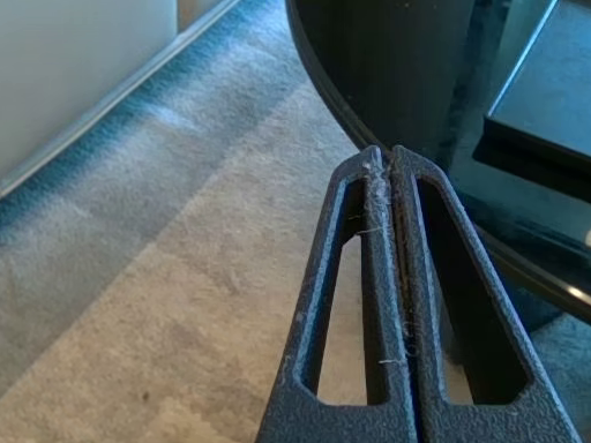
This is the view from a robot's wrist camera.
farther from lens, point (x=27, y=125) or point (x=140, y=182):
Point (x=140, y=182).
3D dist point (x=27, y=125) to point (x=14, y=433):
36.4 centimeters.
shallower of point (x=111, y=127) and point (x=34, y=382):
Point (x=34, y=382).
camera range to point (x=14, y=433):
86.5 centimeters.
point (x=142, y=57) to point (x=34, y=382) straight line:
48.0 centimeters.
point (x=25, y=258) observed depth:
103.5 centimeters.
